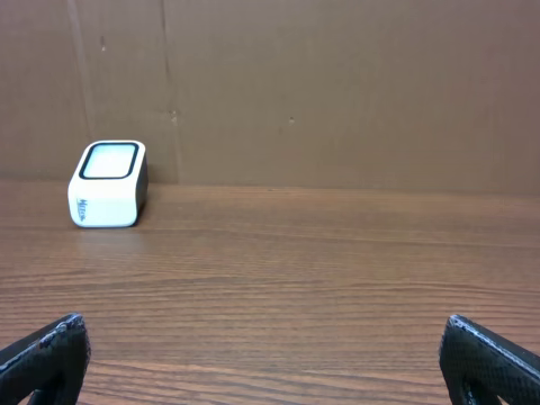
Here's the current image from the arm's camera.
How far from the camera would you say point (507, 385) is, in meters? 0.07
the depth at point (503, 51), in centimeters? 54
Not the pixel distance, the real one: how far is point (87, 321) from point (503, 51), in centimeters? 65
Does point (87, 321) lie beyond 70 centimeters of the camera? No.
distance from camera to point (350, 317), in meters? 0.36
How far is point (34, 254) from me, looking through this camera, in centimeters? 44
